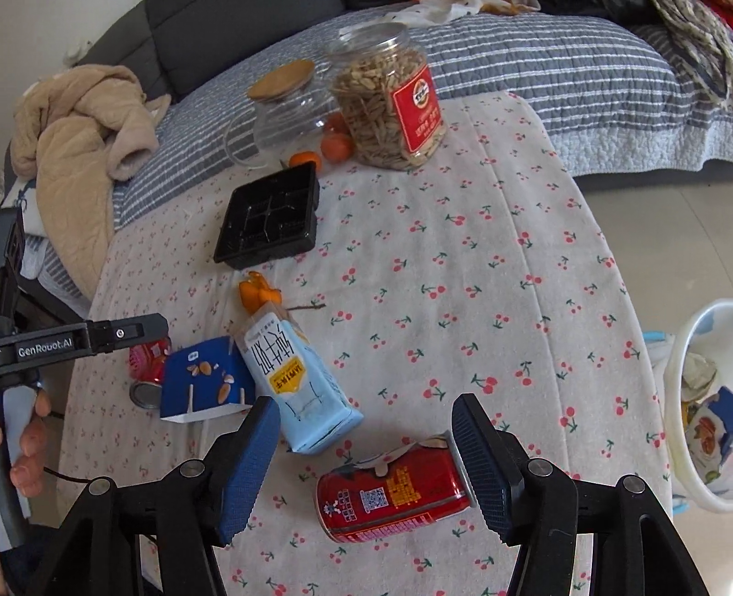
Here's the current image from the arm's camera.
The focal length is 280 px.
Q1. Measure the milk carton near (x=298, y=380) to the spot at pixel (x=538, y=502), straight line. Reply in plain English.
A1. About 18 cm apart.

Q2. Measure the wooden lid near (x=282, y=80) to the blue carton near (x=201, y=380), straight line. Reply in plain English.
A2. About 32 cm apart.

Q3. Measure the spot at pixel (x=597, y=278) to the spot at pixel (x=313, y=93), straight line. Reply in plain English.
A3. About 33 cm apart.

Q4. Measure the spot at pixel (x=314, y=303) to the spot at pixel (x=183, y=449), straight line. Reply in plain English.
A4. About 19 cm apart.

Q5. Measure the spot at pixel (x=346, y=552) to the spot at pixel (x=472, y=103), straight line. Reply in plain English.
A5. About 49 cm apart.

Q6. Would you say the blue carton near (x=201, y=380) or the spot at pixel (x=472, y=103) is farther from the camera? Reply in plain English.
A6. The spot at pixel (x=472, y=103), by depth.

